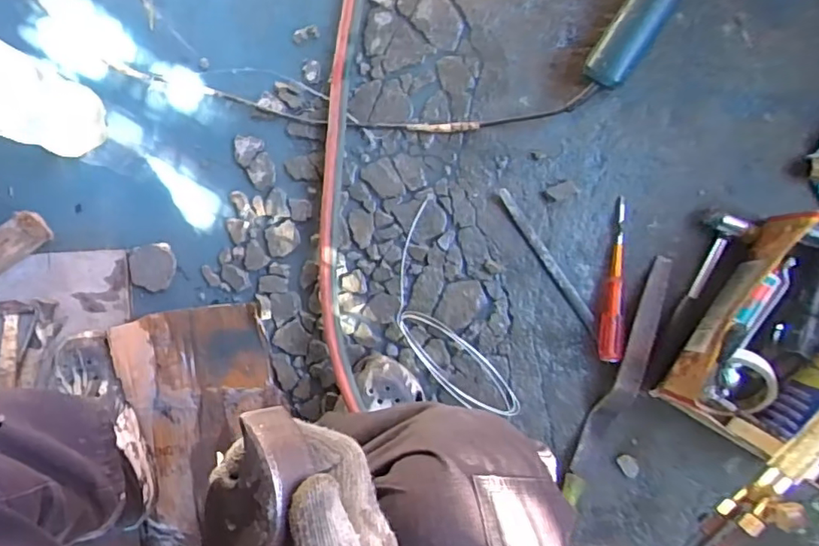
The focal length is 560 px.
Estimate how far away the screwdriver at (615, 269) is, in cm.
67.5
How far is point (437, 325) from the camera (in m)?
0.682
